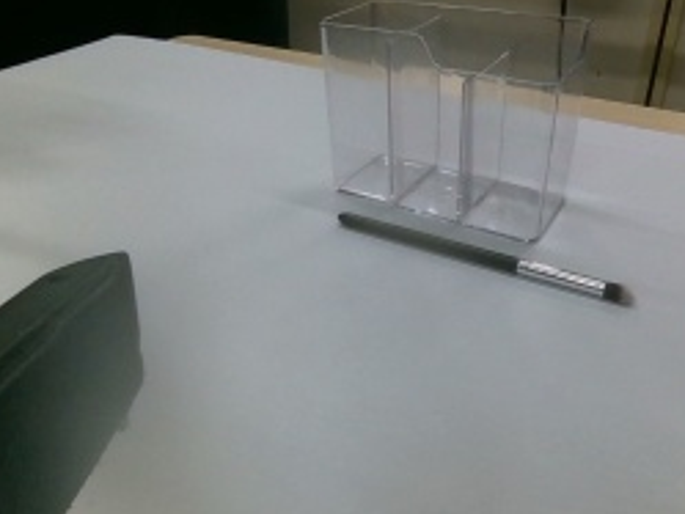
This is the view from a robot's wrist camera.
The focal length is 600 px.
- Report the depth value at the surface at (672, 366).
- 22.8 cm from the camera.
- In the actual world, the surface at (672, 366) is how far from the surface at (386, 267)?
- About 13.1 cm.
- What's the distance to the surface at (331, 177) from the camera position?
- 38.0 cm from the camera.
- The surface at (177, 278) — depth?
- Somewhere near 29.9 cm.
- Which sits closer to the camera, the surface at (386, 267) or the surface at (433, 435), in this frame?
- The surface at (433, 435) is nearer.
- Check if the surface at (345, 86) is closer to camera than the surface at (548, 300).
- No.
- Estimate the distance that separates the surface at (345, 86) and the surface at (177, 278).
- Best guess: 13.4 cm.
